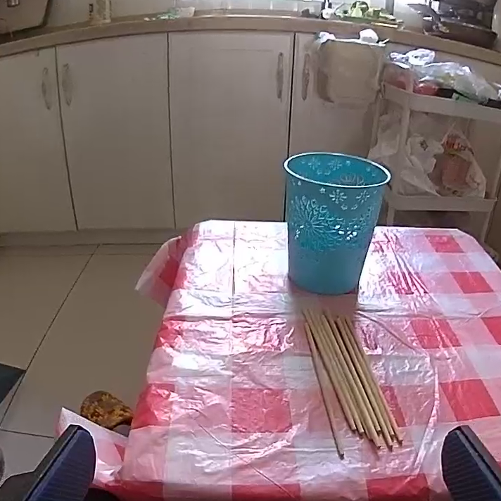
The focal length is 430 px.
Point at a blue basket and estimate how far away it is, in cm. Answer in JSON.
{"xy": [332, 192], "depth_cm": 47.3}
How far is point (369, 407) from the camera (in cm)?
41.0
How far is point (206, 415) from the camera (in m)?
0.39
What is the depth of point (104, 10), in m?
1.34
